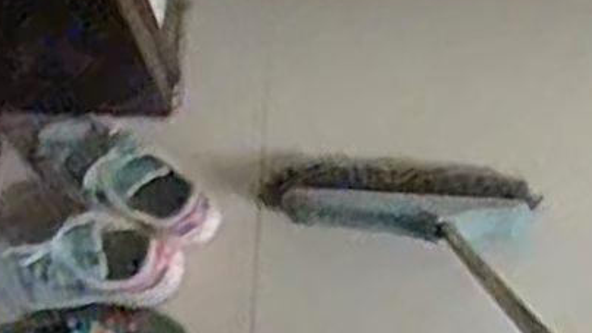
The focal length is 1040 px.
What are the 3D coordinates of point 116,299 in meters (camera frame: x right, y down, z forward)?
(-0.195, 0.145, 1.123)

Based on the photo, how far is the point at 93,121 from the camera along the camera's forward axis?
121.0 cm

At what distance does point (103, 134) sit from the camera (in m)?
1.212

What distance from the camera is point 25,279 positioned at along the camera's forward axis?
3.681ft

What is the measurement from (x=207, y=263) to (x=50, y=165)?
0.738 feet

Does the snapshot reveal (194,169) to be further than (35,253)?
Yes

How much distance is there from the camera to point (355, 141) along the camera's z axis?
124.3 centimetres

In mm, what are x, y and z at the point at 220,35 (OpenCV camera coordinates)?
(-88, -152, 1213)

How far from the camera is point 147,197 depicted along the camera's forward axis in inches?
44.89

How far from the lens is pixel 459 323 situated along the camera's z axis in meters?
1.135

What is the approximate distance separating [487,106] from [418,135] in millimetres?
88

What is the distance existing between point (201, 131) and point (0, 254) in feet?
0.899

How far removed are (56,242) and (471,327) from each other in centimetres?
45.9

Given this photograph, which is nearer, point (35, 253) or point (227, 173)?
point (35, 253)

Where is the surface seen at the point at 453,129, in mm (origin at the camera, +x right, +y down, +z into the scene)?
(186, -43, 1220)

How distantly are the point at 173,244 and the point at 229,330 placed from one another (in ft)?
0.377

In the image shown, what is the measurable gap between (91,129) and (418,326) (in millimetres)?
439

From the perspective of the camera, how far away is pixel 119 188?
3.679 ft

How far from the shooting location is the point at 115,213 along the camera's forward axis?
1120 millimetres

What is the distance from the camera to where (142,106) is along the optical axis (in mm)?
1229
